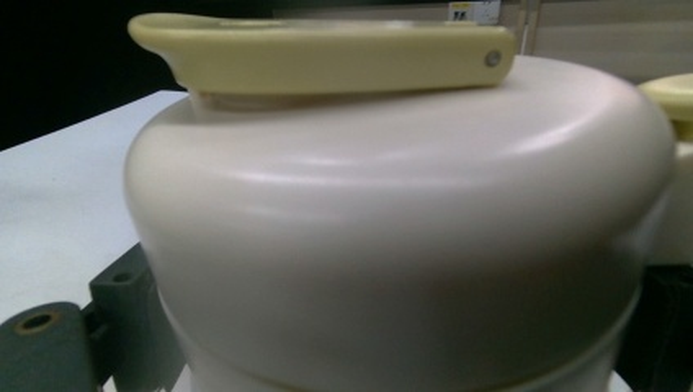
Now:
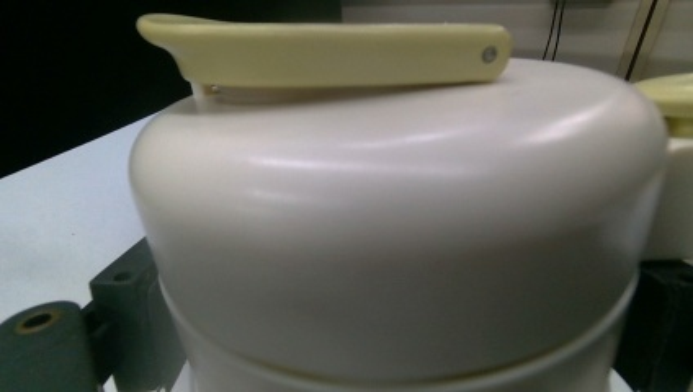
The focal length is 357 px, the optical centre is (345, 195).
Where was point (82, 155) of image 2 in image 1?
[49, 140]
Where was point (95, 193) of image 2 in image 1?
[65, 159]
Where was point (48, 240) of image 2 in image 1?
[34, 185]
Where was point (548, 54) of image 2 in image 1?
hidden
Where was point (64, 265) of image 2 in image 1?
[49, 194]
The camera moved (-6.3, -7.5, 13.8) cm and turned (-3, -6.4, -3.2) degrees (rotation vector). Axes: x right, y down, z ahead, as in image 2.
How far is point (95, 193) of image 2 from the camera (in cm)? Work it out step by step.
In image 1: (65, 159)
Lens distortion: small
Without the rotation = (65, 159) rotated by (3, 6.4, 3.2) degrees = (125, 130)
Parallax in y = 130 − 193 = -63 px
Pixels from centre = 130 − 195 = -65 px
Depth = (focal length × move down − pixels from centre × move ahead) / parallax = (357 × (-7.5) − (-65) × 13.8) / (-63) = (-2677.5 − (-897)) / (-63) = -1780.5 / (-63) = 28.3 cm
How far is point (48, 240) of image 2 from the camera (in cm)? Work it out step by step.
In image 1: (34, 185)
Lens distortion: small
Without the rotation = (34, 185) rotated by (3, 6.4, 3.2) degrees = (99, 153)
Parallax in y = 153 − 240 = -87 px
Pixels from centre = 153 − 195 = -42 px
Depth = (focal length × move down − pixels from centre × move ahead) / parallax = (357 × (-7.5) − (-42) × 13.8) / (-87) = (-2677.5 − (-579.6)) / (-87) = -2097.9 / (-87) = 24.1 cm
